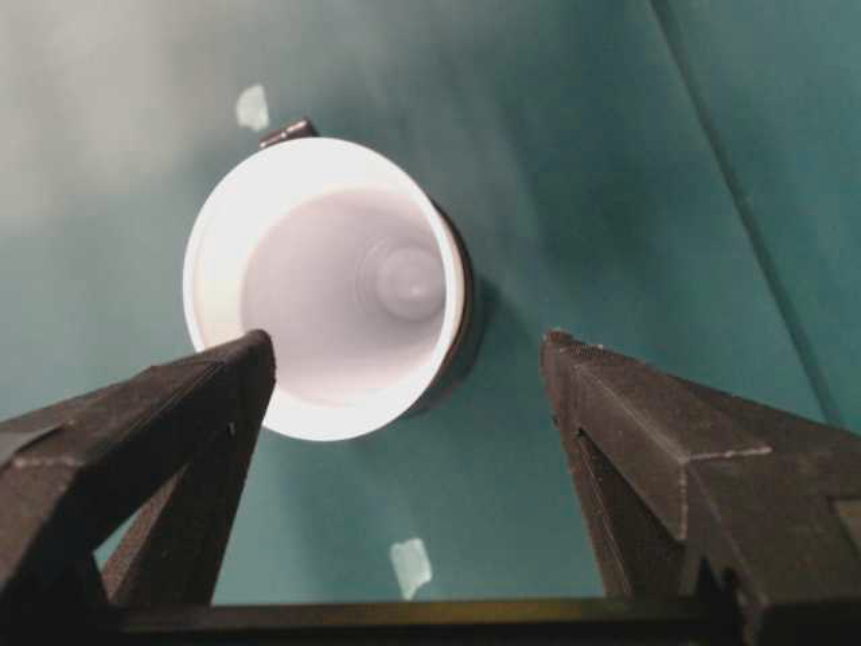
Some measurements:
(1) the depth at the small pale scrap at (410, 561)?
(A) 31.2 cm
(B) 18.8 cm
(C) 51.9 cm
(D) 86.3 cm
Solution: (A) 31.2 cm
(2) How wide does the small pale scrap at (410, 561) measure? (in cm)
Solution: 1.3 cm
